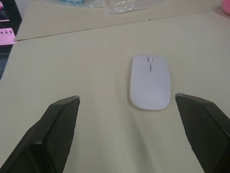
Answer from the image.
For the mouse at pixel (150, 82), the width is 5.6 centimeters.
